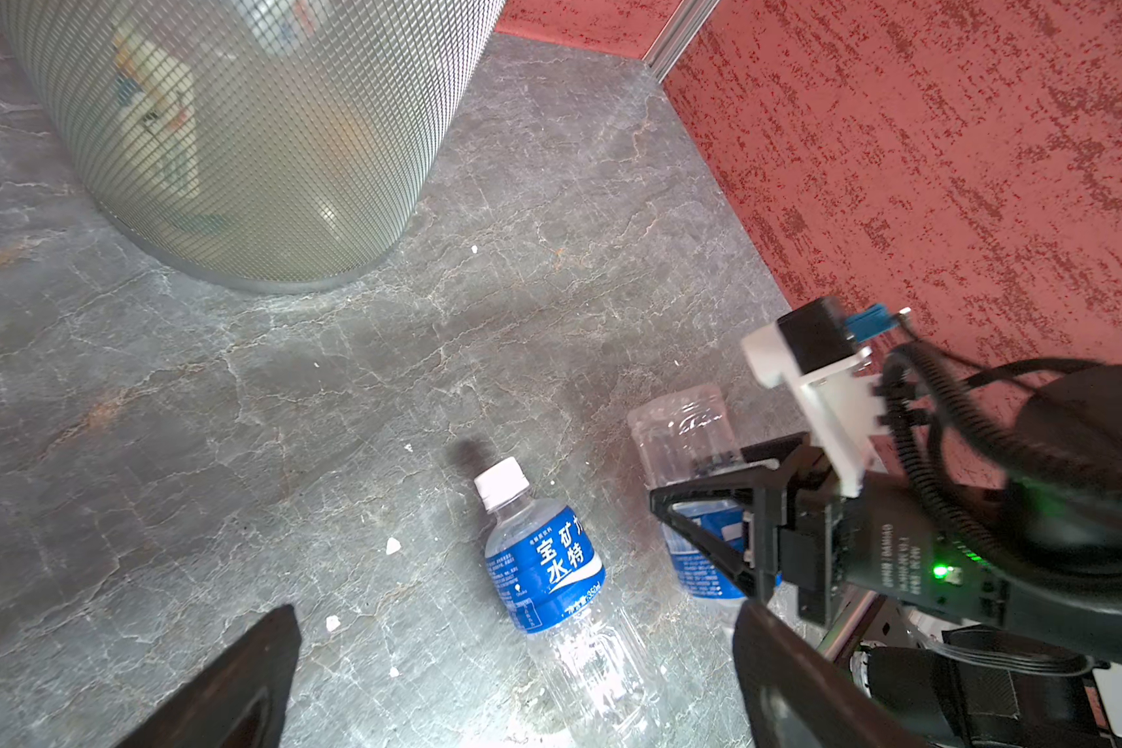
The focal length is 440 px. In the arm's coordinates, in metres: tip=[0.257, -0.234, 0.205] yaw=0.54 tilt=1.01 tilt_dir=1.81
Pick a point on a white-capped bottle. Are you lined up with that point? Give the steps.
White-capped bottle: pixel (548, 571)
Going straight down, the gripper lands at: (363, 628)
Gap right in the image ≈ 0.088 m
Gap up in the image ≈ 0.026 m
Image right, in the arm's axes = (cos(yaw), sin(yaw)) = (cos(0.54), sin(0.54)) = (0.858, 0.514)
Image up, in the arm's axes = (-sin(yaw), cos(yaw)) = (-0.514, 0.858)
Move = gap right · image right + gap up · image up = 0.088 · (0.858, 0.514) + 0.026 · (-0.514, 0.858) = (0.062, 0.068) m
Target = tip + move = (0.257, -0.234) + (0.062, 0.068) = (0.319, -0.166) m
Length of the move = √(0.062² + 0.068²) = 0.092 m
Lined up (within 0.02 m)? 0.092 ≥ 0.02, so no
